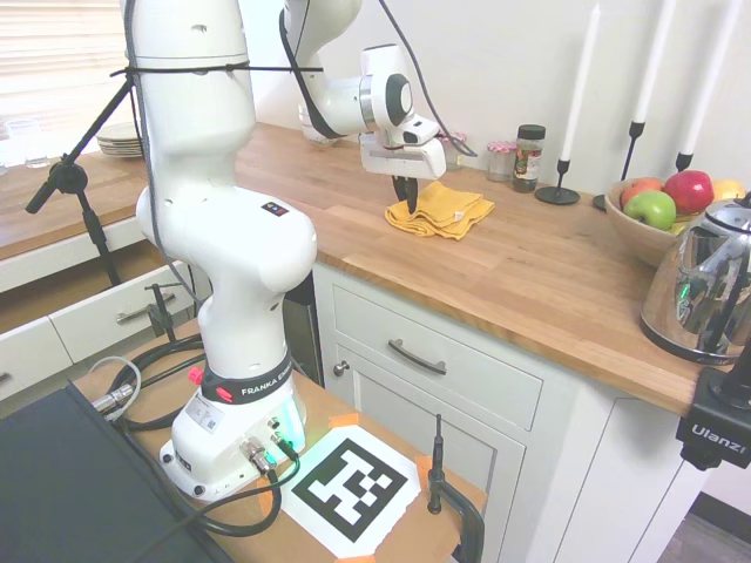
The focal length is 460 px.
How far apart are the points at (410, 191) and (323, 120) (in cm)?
26.2
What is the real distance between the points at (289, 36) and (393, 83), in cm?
19.2
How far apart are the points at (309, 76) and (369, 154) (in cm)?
28.1
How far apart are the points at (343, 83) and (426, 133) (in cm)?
18.3
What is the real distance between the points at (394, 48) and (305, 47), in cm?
22.0
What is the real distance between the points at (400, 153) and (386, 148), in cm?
3.0
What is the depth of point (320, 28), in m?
0.623
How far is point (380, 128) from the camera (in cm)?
81.7
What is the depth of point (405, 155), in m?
0.936
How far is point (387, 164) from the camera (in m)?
0.978
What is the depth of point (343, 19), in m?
0.612
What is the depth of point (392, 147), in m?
0.928
